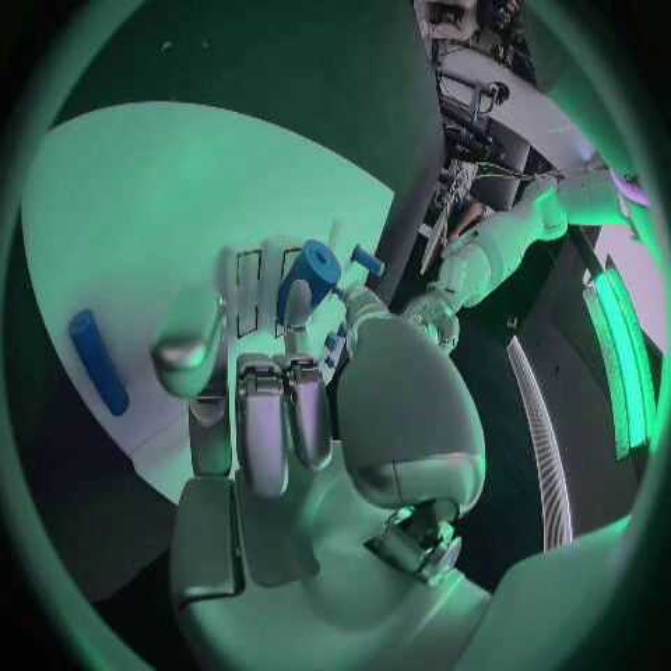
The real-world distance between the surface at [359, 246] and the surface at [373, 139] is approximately 11.2 cm.
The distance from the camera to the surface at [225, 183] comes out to 8.3 cm.
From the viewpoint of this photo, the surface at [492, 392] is 139.0 cm away.
